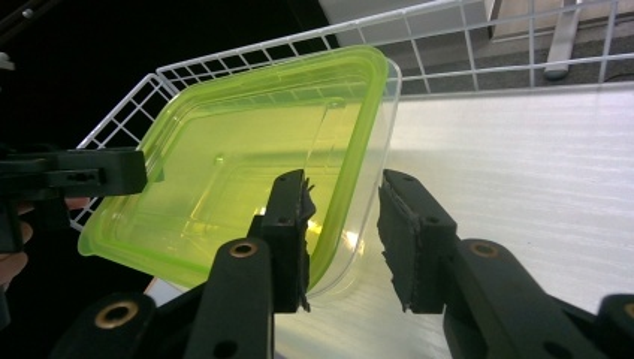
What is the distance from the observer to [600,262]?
0.246 m

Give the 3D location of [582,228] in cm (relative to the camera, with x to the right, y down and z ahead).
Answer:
(21.8, 4.0, 26.4)

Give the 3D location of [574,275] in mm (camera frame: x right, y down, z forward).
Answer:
(200, 75, 249)

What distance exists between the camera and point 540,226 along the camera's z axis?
27.9 cm

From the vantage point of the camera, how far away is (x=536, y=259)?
268 mm

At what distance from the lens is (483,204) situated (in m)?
0.312

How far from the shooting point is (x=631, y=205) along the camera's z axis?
0.837 ft

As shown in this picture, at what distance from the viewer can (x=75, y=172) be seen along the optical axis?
19.3cm

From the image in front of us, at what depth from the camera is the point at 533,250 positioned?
273mm

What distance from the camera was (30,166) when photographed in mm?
183

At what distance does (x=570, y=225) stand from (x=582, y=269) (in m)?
0.038

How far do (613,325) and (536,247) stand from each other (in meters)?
0.265

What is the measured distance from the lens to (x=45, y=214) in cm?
20.5

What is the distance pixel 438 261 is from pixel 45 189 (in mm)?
216

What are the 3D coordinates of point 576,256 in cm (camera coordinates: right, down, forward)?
(20.6, 6.1, 25.5)
